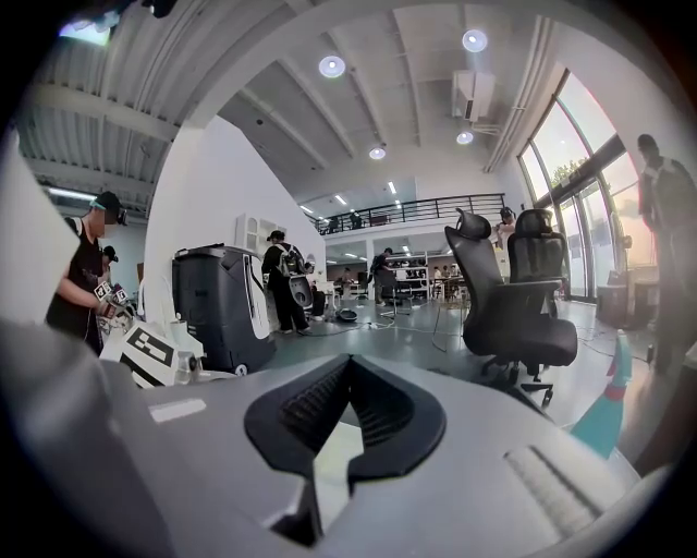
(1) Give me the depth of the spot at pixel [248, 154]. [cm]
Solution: Its depth is about 240.5 cm.
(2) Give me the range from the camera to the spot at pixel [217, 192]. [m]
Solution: Roughly 1.877 m from the viewpoint.
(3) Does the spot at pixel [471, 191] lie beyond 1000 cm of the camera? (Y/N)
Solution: N
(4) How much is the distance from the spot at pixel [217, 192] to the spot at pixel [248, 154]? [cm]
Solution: Best guess: 119.9 cm.
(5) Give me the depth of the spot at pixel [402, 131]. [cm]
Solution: That's 450.1 cm.
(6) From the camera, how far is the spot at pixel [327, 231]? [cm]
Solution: 717.7 cm from the camera.
